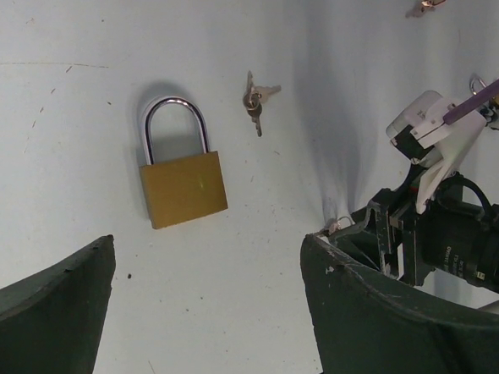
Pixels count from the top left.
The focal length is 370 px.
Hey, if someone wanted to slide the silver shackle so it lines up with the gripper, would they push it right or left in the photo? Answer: right
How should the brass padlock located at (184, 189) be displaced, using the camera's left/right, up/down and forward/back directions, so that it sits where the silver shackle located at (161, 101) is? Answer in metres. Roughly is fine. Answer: 0.02 left, 0.07 up, 0.00 forward
